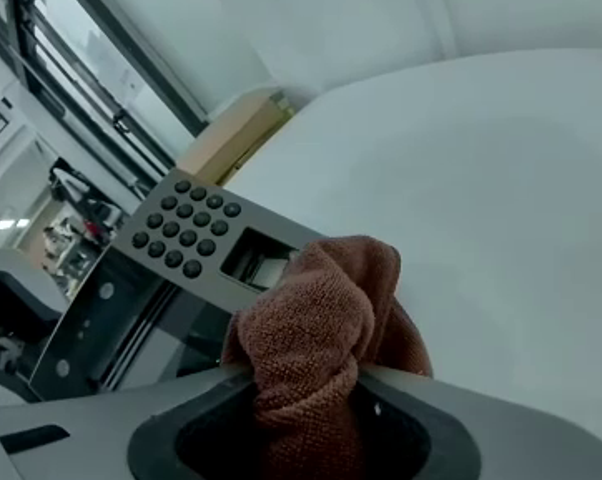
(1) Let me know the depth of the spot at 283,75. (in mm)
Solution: ~516mm.
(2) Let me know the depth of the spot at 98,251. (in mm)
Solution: ~2904mm.
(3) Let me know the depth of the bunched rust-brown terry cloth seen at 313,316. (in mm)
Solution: ~87mm.
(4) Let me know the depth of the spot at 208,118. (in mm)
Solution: ~1288mm.
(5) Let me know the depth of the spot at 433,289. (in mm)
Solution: ~141mm.
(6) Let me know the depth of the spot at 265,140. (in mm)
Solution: ~498mm.
